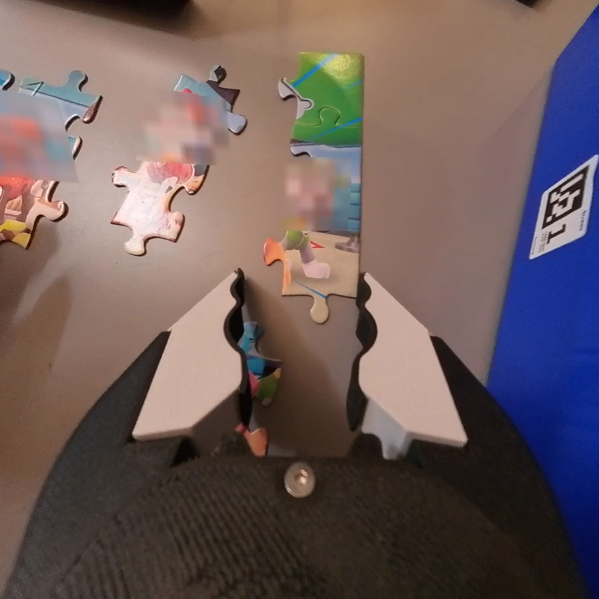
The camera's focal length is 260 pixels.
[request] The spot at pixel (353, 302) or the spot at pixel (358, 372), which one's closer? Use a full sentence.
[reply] Of the spot at pixel (358, 372) and the spot at pixel (353, 302), the one in front from the camera's view is the spot at pixel (358, 372).
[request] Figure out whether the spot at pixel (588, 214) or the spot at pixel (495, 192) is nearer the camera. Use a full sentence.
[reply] In this photo, of the spot at pixel (495, 192) and the spot at pixel (588, 214), the one closer to the camera is the spot at pixel (588, 214).
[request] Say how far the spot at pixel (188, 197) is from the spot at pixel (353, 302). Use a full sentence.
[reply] The 3D distance between the spot at pixel (188, 197) and the spot at pixel (353, 302) comes to 12.3 cm.
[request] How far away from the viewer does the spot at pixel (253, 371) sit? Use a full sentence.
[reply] In this image, the depth of the spot at pixel (253, 371) is roughly 14.7 cm.
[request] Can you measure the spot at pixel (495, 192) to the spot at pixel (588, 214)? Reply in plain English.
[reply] Straight-line distance, the spot at pixel (495, 192) to the spot at pixel (588, 214): 6.3 cm.
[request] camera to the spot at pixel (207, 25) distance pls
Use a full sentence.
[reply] The spot at pixel (207, 25) is at a depth of 19.2 cm.
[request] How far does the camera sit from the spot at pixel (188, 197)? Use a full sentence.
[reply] In camera coordinates, the spot at pixel (188, 197) has a depth of 16.9 cm.
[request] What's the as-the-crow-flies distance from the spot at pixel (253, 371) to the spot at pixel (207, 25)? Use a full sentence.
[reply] A straight line from the spot at pixel (253, 371) to the spot at pixel (207, 25) would be 24.8 cm long.
